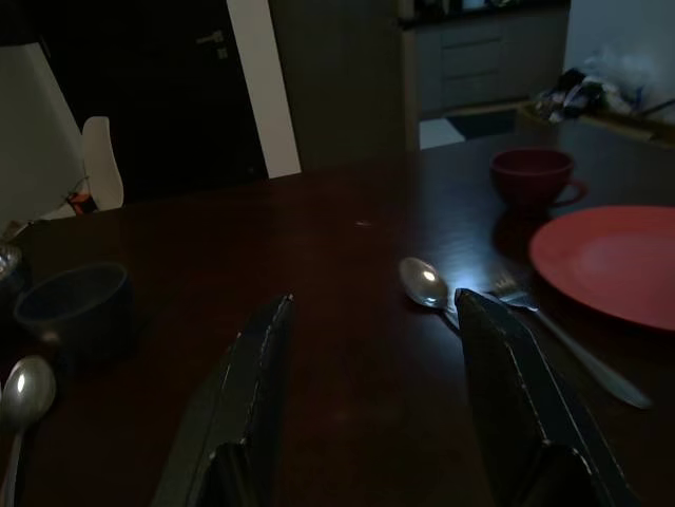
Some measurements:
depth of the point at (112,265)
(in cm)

40.6 centimeters

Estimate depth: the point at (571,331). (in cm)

33.3 centimeters

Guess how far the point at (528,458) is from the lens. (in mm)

69 millimeters

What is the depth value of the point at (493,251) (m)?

0.451 meters

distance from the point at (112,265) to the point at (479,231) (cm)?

38.0 centimeters

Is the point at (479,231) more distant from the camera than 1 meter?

no

